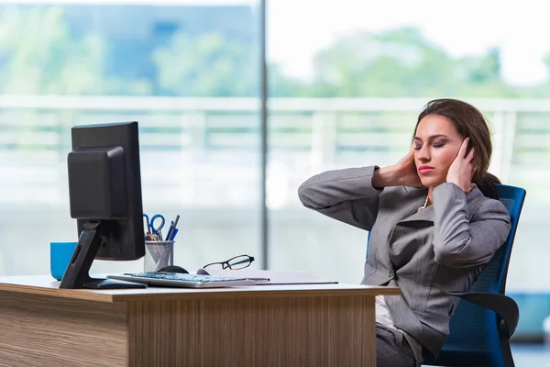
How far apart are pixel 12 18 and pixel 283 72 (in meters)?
1.39

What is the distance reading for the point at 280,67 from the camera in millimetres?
7475

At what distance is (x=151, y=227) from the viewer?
4034 mm

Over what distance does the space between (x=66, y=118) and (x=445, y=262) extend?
3849 mm

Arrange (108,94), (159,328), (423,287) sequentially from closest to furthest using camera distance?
1. (159,328)
2. (423,287)
3. (108,94)

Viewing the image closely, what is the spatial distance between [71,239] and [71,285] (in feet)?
13.4

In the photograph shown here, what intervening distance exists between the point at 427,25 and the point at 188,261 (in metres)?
1.75

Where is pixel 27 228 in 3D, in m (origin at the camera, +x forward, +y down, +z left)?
(7.31, 0.23, 1.24)

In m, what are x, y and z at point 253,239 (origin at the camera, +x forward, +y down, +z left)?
(7.54, 0.29, 0.11)

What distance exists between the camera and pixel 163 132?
7399mm

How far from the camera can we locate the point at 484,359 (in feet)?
13.1

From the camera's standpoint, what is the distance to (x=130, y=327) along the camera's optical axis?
2993 millimetres

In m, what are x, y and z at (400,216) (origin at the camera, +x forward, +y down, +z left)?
(4.23, 0.10, -0.36)

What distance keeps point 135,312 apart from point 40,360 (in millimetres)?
593

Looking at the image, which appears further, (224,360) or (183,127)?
(183,127)

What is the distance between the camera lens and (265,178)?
7494mm

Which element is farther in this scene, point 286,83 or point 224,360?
point 286,83

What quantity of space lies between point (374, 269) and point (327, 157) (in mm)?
3365

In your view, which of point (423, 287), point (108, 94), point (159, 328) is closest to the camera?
point (159, 328)

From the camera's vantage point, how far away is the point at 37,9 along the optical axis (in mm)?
7286

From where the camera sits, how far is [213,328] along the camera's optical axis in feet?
10.2

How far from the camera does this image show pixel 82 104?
7.30 metres

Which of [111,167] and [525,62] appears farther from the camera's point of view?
[525,62]
